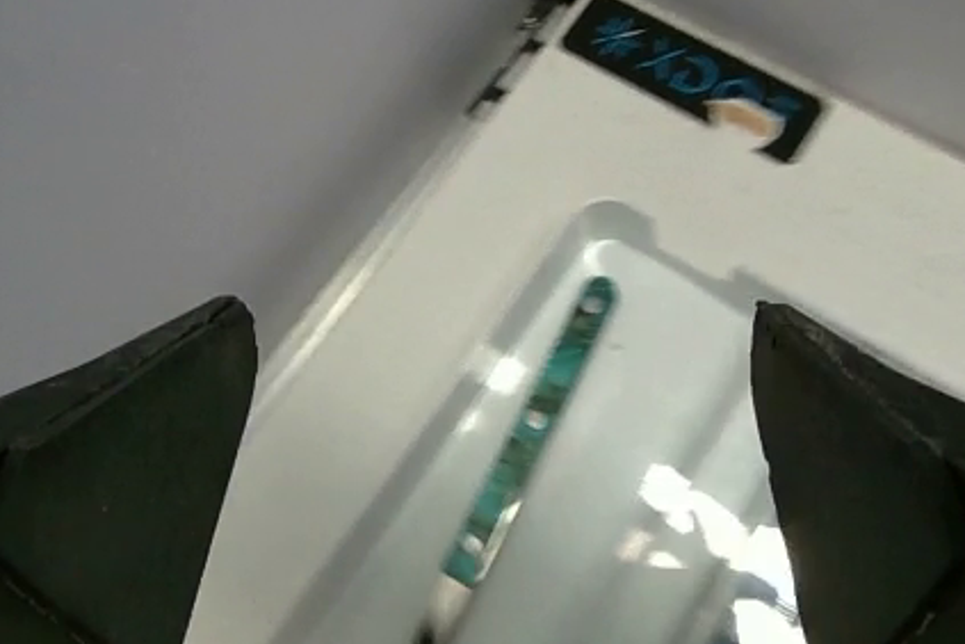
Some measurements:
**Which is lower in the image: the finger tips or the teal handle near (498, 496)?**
the teal handle near (498, 496)

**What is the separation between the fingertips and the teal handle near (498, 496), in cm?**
18cm

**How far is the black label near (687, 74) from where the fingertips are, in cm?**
24cm

